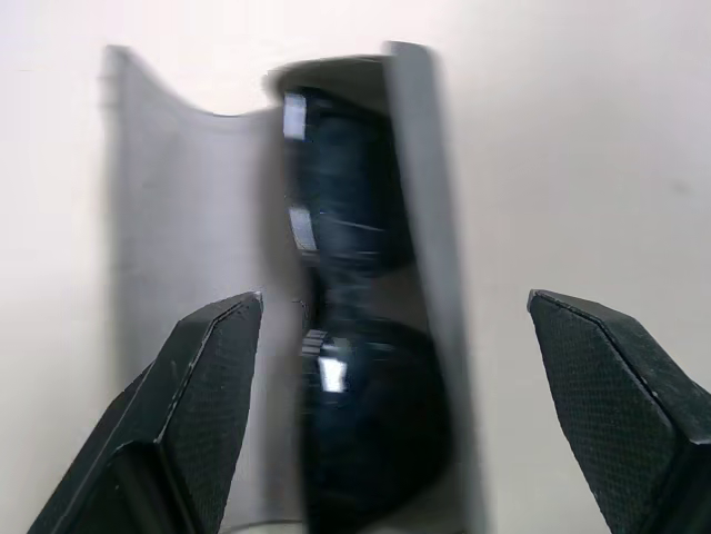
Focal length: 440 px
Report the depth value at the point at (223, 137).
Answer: The distance from the camera to the point at (223, 137) is 0.165 m.
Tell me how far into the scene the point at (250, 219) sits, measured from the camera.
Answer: Measured from the camera, the point at (250, 219) is 0.161 m away.
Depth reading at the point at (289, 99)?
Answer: The camera sees the point at (289, 99) at a depth of 0.130 m.
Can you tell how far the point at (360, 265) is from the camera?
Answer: From the look of it, the point at (360, 265) is 0.117 m from the camera.
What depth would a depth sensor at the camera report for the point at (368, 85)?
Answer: Looking through the camera, the point at (368, 85) is about 0.126 m away.
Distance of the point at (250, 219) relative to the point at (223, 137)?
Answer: The point at (223, 137) and the point at (250, 219) sit about 0.034 m from each other.
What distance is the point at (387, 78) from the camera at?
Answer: The z-distance from the camera to the point at (387, 78) is 0.125 m.
